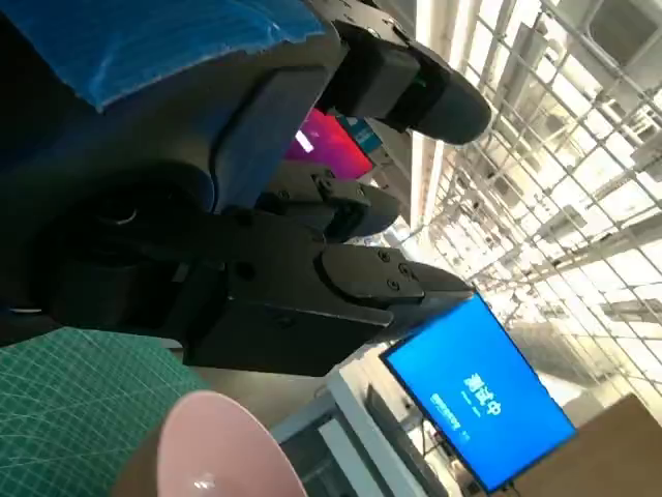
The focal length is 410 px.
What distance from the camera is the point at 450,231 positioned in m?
5.213

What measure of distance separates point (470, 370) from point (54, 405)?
1149 millimetres

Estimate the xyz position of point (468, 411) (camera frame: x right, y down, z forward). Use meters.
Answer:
(0.415, 0.480, 1.209)

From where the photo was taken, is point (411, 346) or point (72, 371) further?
point (411, 346)

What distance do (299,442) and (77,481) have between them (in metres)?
1.043

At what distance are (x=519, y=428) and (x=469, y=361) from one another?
25.3cm

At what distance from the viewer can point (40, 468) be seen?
0.268 m

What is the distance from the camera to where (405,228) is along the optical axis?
517.9 cm

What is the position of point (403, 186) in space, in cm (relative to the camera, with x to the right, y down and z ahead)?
(91.2, -78.9, 498.9)

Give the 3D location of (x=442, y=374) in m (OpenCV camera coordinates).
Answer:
(0.338, 0.370, 1.216)

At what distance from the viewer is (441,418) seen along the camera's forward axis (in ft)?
3.918

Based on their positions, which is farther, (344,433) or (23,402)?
(344,433)

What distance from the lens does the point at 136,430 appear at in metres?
0.370

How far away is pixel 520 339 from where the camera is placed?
494.2cm

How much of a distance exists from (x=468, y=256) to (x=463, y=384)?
4.203 metres

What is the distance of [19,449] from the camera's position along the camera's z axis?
0.861 ft

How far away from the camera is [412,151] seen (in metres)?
5.014

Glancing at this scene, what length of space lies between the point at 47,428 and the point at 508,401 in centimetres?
124.8

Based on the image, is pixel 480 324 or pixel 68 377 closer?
pixel 68 377

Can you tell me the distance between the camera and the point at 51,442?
28.6 cm

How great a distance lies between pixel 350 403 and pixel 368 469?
0.184 m
